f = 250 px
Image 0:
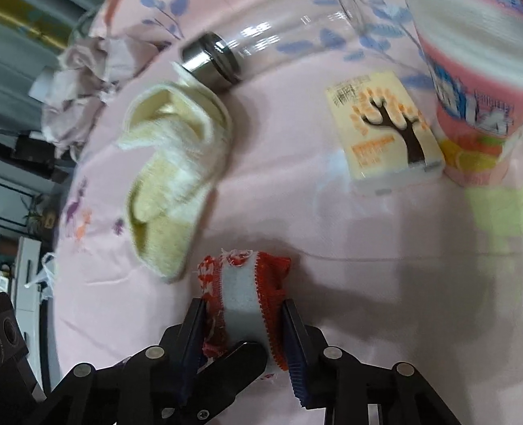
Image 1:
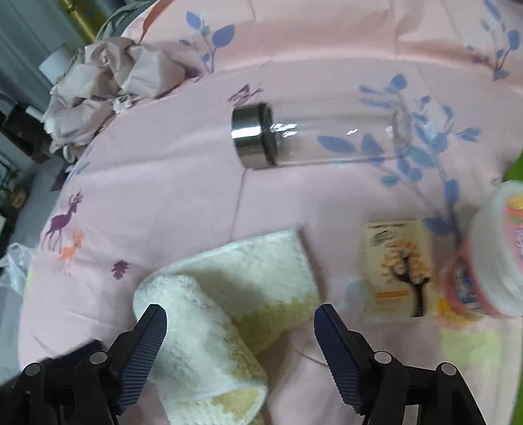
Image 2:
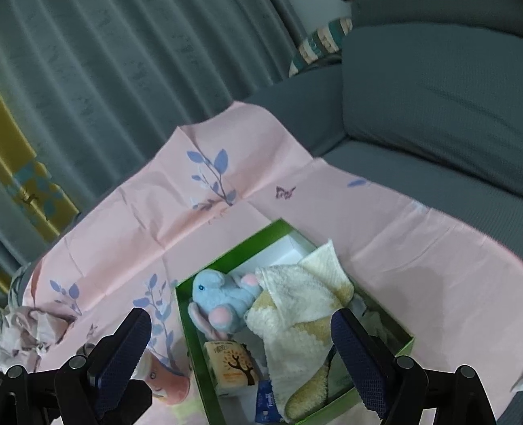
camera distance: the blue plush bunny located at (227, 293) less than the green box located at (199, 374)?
no
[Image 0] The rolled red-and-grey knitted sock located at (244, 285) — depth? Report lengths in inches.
about 4.4 inches
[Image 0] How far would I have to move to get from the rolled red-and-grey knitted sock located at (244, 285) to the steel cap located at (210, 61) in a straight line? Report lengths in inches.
about 7.7 inches
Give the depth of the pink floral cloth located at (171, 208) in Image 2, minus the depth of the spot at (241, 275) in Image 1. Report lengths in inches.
17.8 inches
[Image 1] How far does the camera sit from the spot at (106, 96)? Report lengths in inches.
about 16.9 inches
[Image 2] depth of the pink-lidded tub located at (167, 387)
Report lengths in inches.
about 10.1 inches
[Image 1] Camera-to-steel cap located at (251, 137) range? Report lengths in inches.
about 8.6 inches
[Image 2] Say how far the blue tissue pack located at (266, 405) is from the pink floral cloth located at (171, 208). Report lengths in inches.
about 21.6 inches
